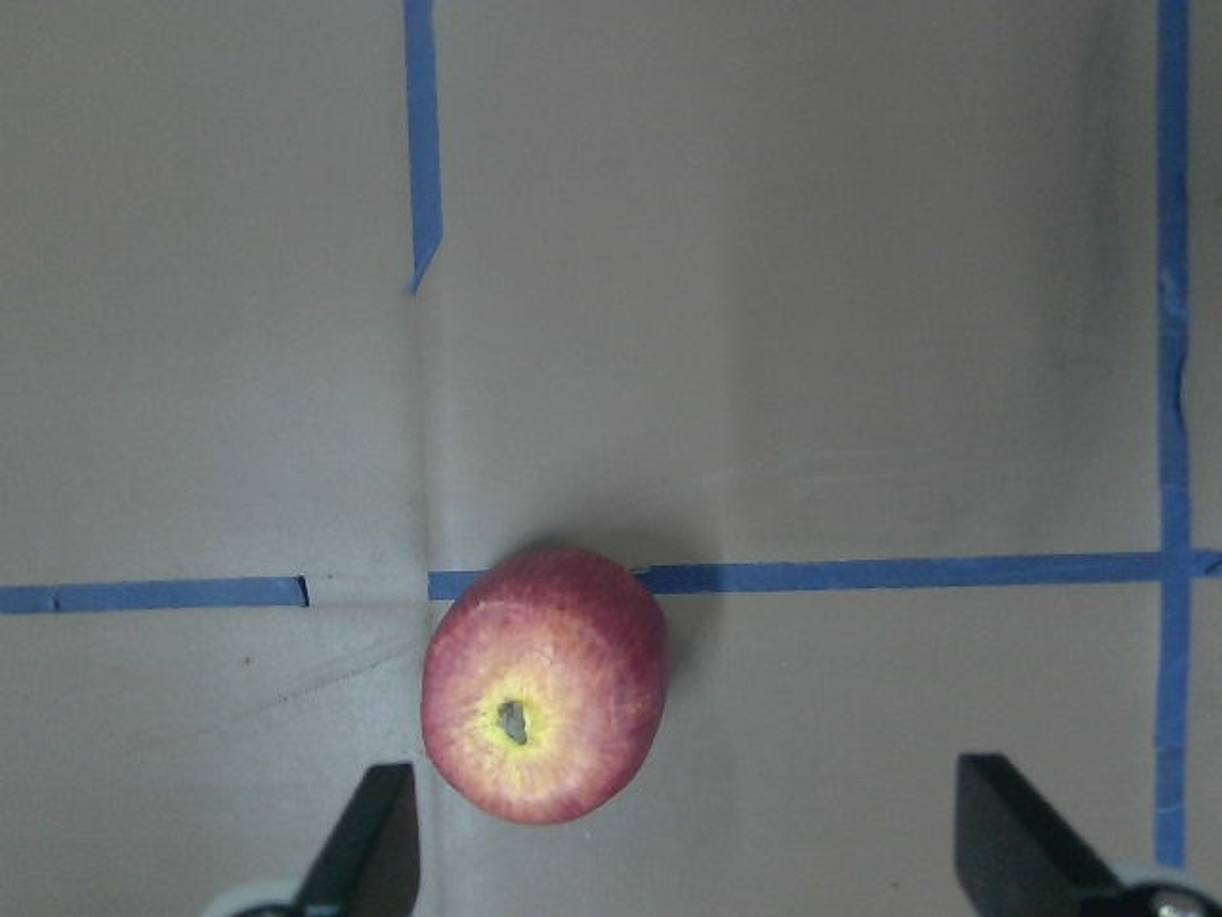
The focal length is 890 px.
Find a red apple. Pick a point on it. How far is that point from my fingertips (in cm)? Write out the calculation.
Where the fingertips would meet: at (680, 778), depth ≈ 16.0 cm
Red apple: at (545, 663), depth ≈ 23.9 cm
Forward = object depth - fingertip depth = 23.9 - 16.0 = 7.9 cm
Right of the fingertips ≈ -3.1 cm
Down from the fingertips ≈ -0.2 cm
Total distance = √(forward² + right² + down²) = √(7.9² + (-3.1)² + (-0.2)²) = 8.5 cm
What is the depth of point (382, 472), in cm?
30.1
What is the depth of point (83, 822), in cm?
31.6
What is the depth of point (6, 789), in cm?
31.6
